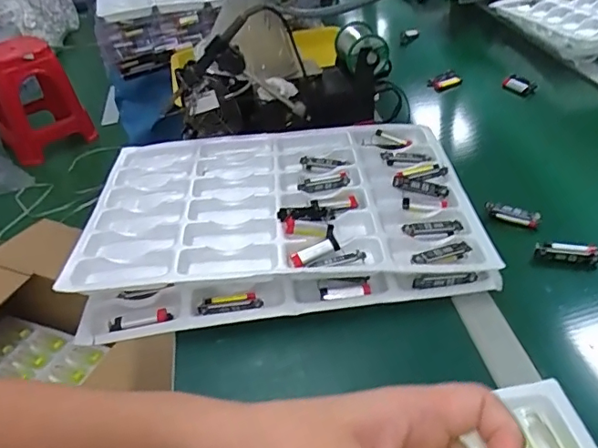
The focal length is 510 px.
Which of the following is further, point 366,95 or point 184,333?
point 366,95

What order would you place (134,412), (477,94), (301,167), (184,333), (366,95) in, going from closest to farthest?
(134,412) → (184,333) → (301,167) → (366,95) → (477,94)

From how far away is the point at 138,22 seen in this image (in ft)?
3.893

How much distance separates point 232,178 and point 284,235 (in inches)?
6.33

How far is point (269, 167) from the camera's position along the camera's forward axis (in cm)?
71.4

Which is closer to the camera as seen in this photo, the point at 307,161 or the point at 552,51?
the point at 307,161

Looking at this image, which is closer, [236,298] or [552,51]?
[236,298]

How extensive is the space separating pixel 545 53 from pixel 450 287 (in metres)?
0.770

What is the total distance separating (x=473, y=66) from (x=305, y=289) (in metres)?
1.092

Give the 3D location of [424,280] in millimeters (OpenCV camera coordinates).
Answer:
(133, 59, 545)

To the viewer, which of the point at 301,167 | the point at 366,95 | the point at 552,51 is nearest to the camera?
the point at 301,167

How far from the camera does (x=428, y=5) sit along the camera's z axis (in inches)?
61.54

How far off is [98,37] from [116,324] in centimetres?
90.7

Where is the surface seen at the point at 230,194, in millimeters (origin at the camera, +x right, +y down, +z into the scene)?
(-90, -39, 675)

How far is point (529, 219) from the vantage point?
2.150 feet

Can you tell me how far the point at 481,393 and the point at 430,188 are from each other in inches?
17.24

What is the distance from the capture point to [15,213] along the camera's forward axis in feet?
7.671

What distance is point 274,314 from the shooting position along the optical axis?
0.536 m

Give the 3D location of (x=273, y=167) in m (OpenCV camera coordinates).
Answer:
(-0.036, -0.079, 0.711)

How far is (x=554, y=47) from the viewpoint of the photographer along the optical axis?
104.2 centimetres

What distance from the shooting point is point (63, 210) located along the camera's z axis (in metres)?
2.311

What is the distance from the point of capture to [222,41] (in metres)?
0.730

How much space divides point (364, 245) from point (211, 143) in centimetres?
33.0
